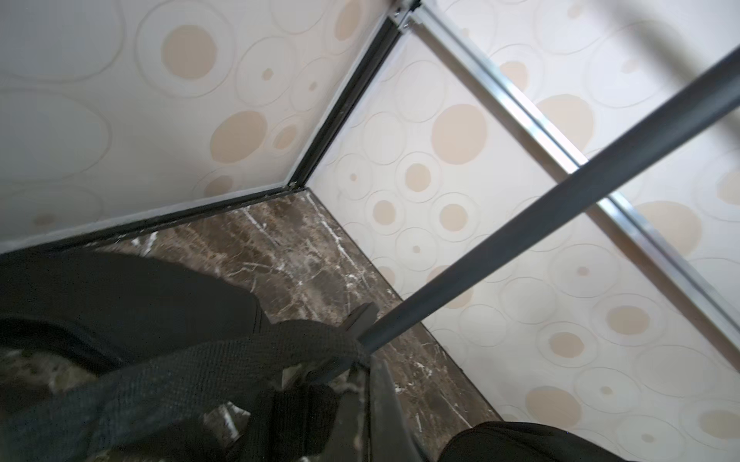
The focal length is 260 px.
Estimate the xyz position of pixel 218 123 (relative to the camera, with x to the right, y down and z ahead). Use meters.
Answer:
(-0.216, -0.146, 0.376)

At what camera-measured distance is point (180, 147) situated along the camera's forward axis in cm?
36.0

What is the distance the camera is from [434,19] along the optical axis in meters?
0.449

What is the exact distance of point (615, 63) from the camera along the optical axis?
386mm

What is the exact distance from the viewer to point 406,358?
0.517 m

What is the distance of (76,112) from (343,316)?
0.413m

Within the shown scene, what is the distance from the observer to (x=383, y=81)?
1.761 ft

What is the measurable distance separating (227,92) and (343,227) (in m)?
0.392

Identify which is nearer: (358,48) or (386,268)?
(358,48)

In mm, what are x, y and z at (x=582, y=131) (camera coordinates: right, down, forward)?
(355, -152, 424)

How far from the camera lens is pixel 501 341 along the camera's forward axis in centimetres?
58.7

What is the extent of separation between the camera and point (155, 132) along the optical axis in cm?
31.8

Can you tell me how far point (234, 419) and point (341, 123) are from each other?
525mm

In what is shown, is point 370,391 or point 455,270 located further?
point 455,270

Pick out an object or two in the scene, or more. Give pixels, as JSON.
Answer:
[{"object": "black bag", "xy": [120, 288]}]

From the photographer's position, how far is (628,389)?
1.650 feet

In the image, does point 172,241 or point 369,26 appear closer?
point 172,241

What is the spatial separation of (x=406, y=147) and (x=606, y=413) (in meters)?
0.665
